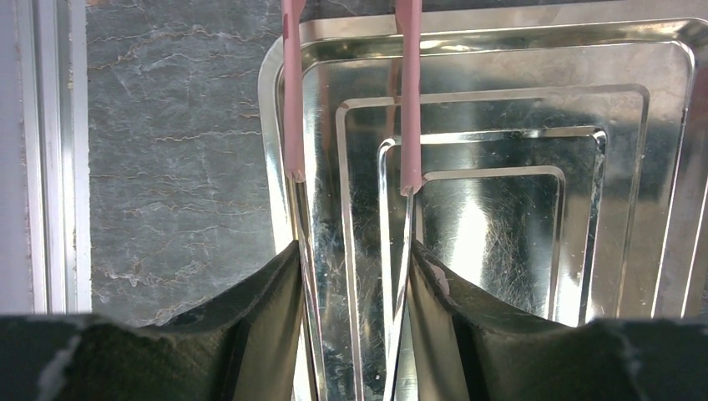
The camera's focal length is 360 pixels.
sideways alignment to the rectangular silver metal tray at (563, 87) = 11.7cm right
